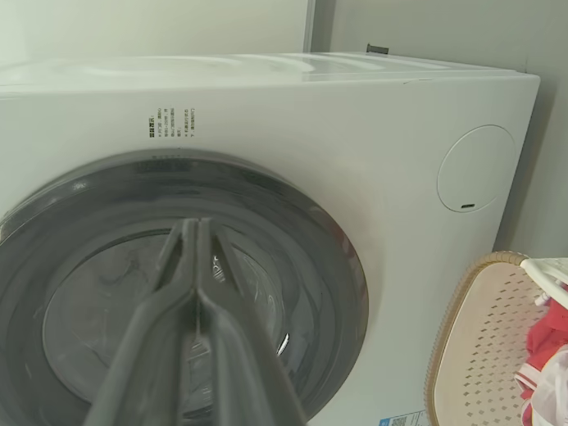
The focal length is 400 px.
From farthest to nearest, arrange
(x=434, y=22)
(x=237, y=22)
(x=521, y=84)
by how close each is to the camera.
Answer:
(x=237, y=22) > (x=434, y=22) > (x=521, y=84)

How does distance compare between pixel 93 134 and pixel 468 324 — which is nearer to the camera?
pixel 93 134

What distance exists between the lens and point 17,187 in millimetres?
375

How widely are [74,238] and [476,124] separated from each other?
0.468 metres

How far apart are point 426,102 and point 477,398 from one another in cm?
37.0

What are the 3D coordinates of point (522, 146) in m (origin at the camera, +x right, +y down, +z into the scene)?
(0.283, -0.080, 0.532)

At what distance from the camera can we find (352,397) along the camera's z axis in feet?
2.076

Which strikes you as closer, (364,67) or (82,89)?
(82,89)

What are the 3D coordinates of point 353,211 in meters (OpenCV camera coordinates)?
(0.081, -0.001, 0.497)

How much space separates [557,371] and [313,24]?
3.007 feet

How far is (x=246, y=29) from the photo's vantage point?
1005 millimetres

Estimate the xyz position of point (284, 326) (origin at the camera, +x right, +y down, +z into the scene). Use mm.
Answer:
(0, 145, 518)

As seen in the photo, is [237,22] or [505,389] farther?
[237,22]

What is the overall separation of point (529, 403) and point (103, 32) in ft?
3.440

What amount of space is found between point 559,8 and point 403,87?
22.9cm

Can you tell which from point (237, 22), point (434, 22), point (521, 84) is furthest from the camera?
point (237, 22)

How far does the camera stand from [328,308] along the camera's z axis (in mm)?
502

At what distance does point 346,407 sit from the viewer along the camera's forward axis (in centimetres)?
63.9

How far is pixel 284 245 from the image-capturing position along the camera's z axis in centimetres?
46.8

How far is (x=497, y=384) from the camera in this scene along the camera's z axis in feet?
1.770

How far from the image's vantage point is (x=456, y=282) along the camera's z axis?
1.932 ft

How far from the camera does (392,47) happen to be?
0.855 meters

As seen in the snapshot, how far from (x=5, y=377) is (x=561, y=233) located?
2.253 ft
